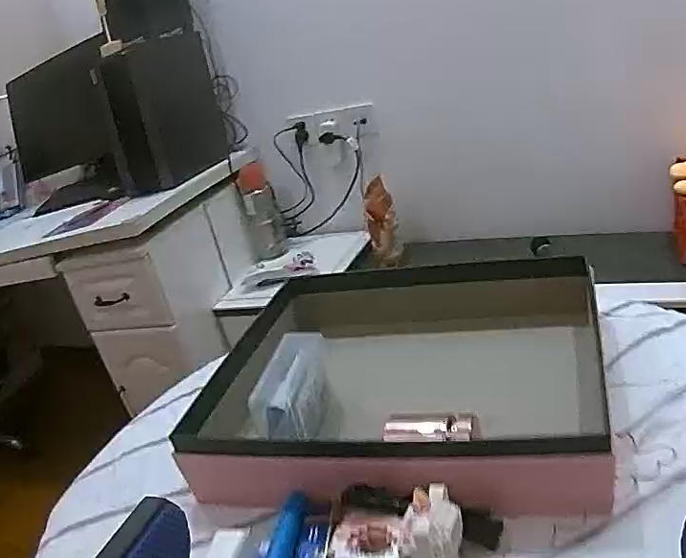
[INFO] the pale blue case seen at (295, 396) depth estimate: 0.41 m.
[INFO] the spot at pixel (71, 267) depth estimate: 1.34 m.
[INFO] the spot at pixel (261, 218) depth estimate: 1.59 m.
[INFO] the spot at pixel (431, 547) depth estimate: 0.27 m.
